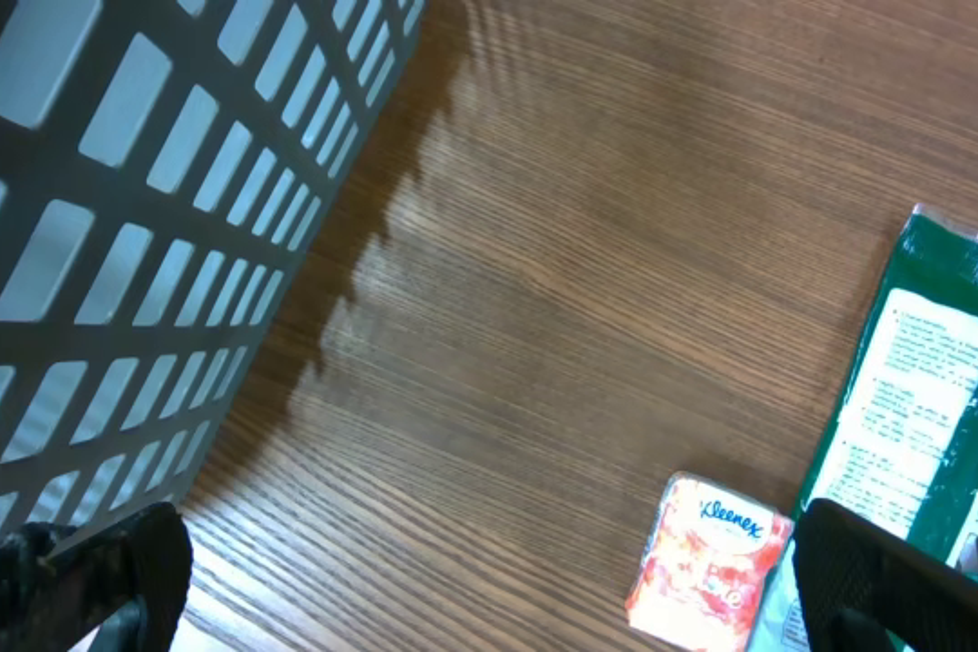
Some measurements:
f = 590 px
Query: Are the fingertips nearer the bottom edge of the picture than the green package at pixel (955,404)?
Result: yes
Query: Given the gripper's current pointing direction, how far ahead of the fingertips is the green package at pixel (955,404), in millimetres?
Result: 163 millimetres
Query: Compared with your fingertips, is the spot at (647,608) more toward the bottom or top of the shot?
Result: bottom
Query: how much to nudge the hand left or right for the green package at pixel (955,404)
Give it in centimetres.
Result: 21.9 centimetres right
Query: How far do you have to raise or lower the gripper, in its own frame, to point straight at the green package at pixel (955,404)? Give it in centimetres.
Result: 8.3 centimetres down
